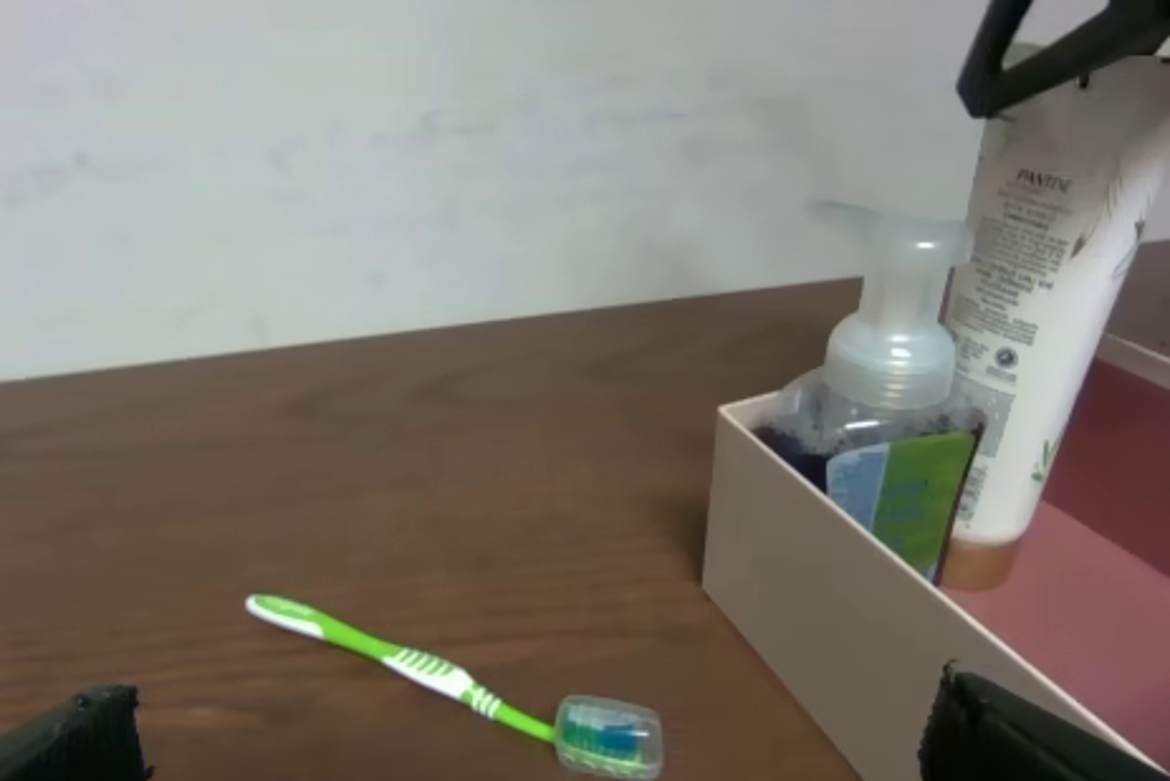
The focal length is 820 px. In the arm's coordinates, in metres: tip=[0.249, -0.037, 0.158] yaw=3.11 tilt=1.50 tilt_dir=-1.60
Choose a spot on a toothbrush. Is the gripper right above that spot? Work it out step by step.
Toothbrush: pixel (602, 734)
Where the gripper would land: below the image
Gap right in the image ~ 0.027 m
Gap up in the image ~ 0.124 m
Image right, in the arm's axes = (cos(yaw), sin(yaw)) = (cos(3.11), sin(3.11)) = (-1.000, 0.032)
Image up, in the arm's axes = (-sin(yaw), cos(yaw)) = (-0.032, -1.000)
Move = gap right * image right + gap up * image up = 0.027 * (-1.000, 0.032) + 0.124 * (-0.032, -1.000) = (-0.031, -0.123) m
Target = tip + move = (0.249, -0.037) + (-0.031, -0.123) = (0.218, -0.160) m
Distance to move = sqrt((-0.031)**2 + (-0.123)**2) = 0.127 m
Lined up (within 0.02 m)? 0.127 >= 0.02, so no
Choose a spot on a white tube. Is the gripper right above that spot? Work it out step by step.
White tube: pixel (1080, 147)
Where the gripper would land: below the image
Gap right in the image ~ 0.183 m
Gap up in the image ~ 0.207 m
Image right, in the arm's axes = (cos(yaw), sin(yaw)) = (cos(3.11), sin(3.11)) = (-1.000, 0.032)
Image up, in the arm's axes = (-sin(yaw), cos(yaw)) = (-0.032, -1.000)
Move = gap right * image right + gap up * image up = 0.183 * (-1.000, 0.032) + 0.207 * (-0.032, -1.000) = (-0.190, -0.201) m
Target = tip + move = (0.249, -0.037) + (-0.190, -0.201) = (0.059, -0.238) m
Distance to move = sqrt((-0.190)**2 + (-0.201)**2) = 0.277 m
Lined up (within 0.02 m)? 0.277 >= 0.02, so no
